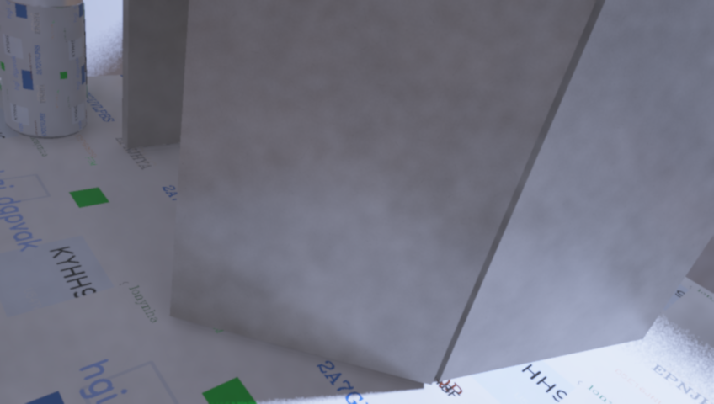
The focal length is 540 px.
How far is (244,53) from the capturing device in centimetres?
24.9

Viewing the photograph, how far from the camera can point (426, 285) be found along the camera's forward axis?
0.981 ft

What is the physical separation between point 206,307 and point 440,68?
19.8cm

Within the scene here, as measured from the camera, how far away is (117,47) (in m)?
0.94

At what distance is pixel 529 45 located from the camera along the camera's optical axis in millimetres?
231

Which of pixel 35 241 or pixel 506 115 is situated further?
pixel 35 241

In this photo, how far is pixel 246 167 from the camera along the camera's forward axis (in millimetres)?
278

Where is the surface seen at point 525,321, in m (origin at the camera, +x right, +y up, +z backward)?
(0.107, -0.076, -0.344)

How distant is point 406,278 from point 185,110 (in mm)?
144

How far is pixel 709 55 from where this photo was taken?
10.62 inches

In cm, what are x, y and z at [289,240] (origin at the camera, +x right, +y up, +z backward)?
(-3.7, -2.1, -29.6)

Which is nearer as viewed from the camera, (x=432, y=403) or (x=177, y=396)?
(x=177, y=396)

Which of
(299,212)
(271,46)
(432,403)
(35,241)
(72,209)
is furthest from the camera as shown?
(72,209)

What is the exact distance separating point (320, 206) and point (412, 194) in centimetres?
4.9

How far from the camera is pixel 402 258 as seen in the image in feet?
0.96

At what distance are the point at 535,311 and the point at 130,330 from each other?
0.25 metres

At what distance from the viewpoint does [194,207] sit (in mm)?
294

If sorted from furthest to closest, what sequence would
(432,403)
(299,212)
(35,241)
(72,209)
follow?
1. (72,209)
2. (35,241)
3. (432,403)
4. (299,212)

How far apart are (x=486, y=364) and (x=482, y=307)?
5.9 cm

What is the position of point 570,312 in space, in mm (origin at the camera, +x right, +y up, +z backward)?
(141, -73, -359)

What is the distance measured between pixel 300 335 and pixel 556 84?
0.20m

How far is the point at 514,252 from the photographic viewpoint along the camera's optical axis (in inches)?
11.73
